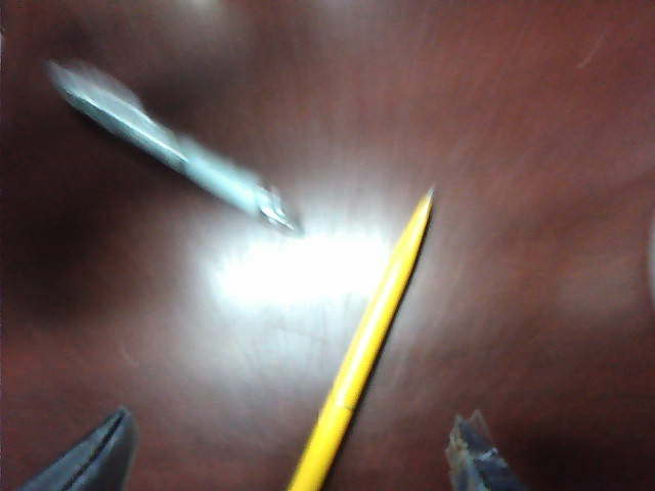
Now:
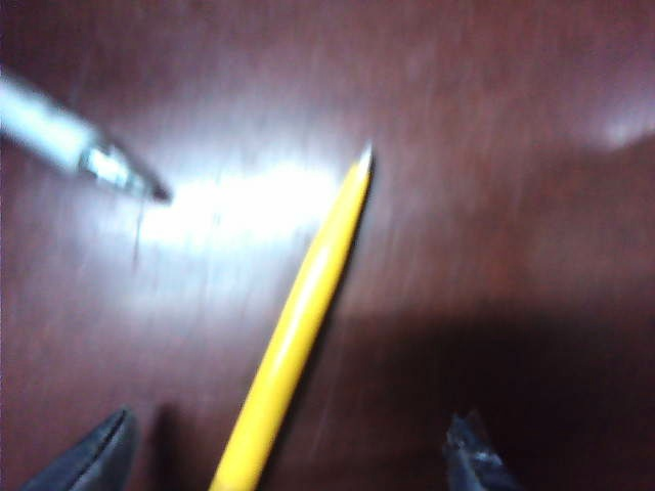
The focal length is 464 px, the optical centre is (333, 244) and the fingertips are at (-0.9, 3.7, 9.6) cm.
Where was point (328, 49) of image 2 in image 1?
[403, 136]
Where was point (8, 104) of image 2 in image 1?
[213, 168]
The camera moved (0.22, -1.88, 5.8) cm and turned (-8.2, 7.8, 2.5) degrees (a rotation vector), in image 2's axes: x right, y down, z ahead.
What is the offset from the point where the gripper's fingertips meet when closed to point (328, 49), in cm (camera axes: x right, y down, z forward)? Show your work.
Same point in image 1: (403, 136)
Lens distortion: small, but the parallax is too slight for a reliable depth
Depth by eye ≈ 11.4 cm
Right of the camera = (x - centre x) * depth / focal length = (328 - 333) * 11.4 / 464 = -0.1 cm
Down from the camera = (y - centre y) * depth / focal length = (49 - 244) * 11.4 / 464 = -4.8 cm
From the fingertips = (right, down, depth) - fingertips = (-0.1, -4.8, 11.4) - (-0.9, 3.7, 9.6) = (0.8, -8.5, 1.8) cm
Between the fingers? no
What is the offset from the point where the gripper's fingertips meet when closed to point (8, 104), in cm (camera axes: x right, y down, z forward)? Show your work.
Same point in image 1: (213, 168)
Lens distortion: small
Corrected for the turn = (213, 168) rotated by (8.2, -7.8, -2.5) degrees = (132, 99)
Parallax in x = 132 - 8 = 124 px
Pixels from centre = 132 - 333 = -201 px
Depth = (focal length * move right - pixels from centre * move ahead) / parallax = (464 * 0.22 - (-201) * 5.8) / 124 = (102.08 - (-1165.8)) / 124 = 1267.88 / 124 = 10.2 cm
Right of the camera = (x - centre x) * depth / focal length = (8 - 333) * 10.2 / 464 = -7.1 cm
Down from the camera = (y - centre y) * depth / focal length = (104 - 244) * 10.2 / 464 = -3.1 cm
From the fingertips = (right, down, depth) - fingertips = (-7.1, -3.1, 10.2) - (-0.9, 3.7, 9.6) = (-6.2, -6.8, 0.6) cm
Between the fingers? no
